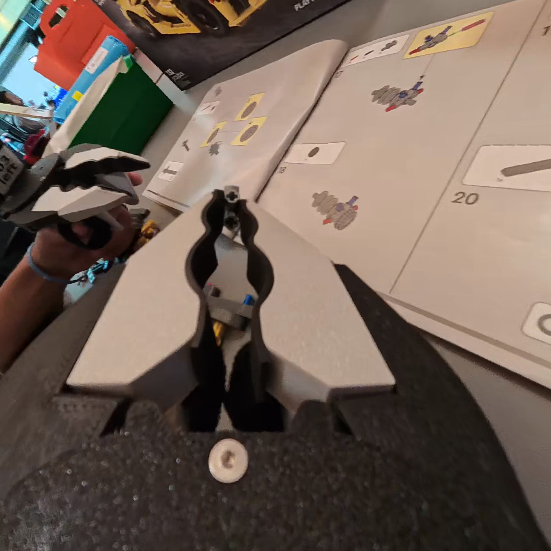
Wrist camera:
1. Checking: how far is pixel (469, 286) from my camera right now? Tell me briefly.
Looks like 14.8 cm.
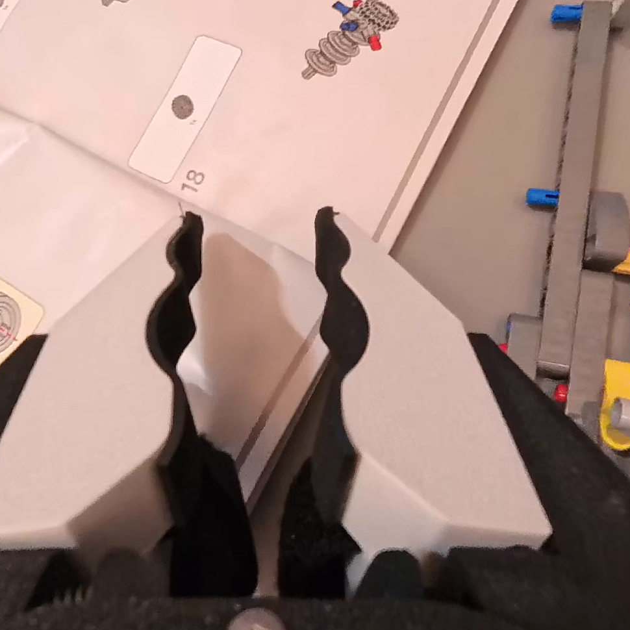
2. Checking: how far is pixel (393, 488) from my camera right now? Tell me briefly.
Looks like 7.1 cm.
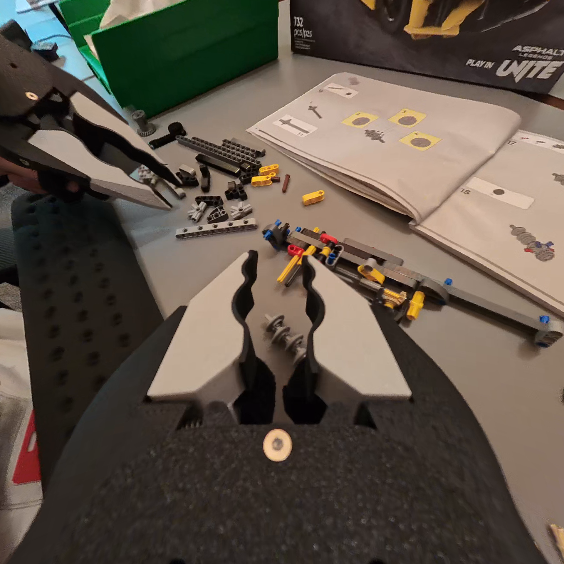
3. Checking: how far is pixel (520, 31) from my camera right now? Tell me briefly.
Looks like 26.7 cm.
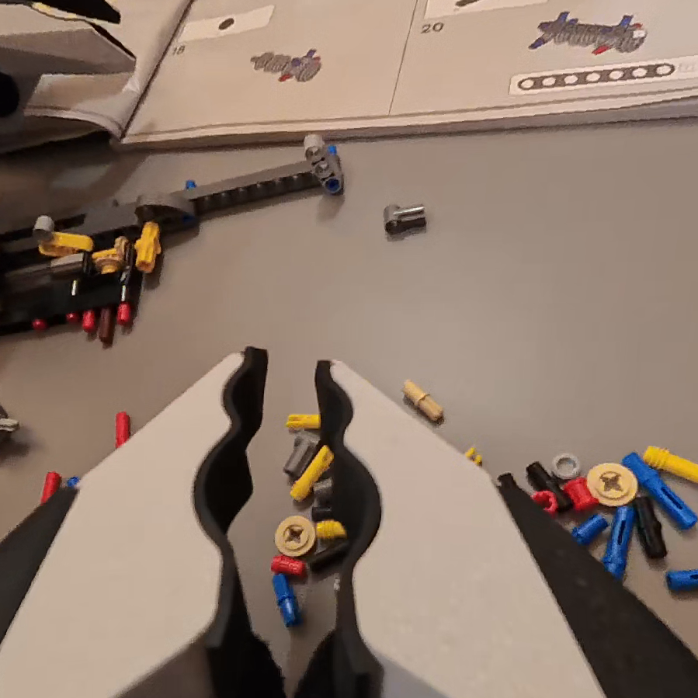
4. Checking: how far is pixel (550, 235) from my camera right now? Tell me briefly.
Looks like 23.7 cm.
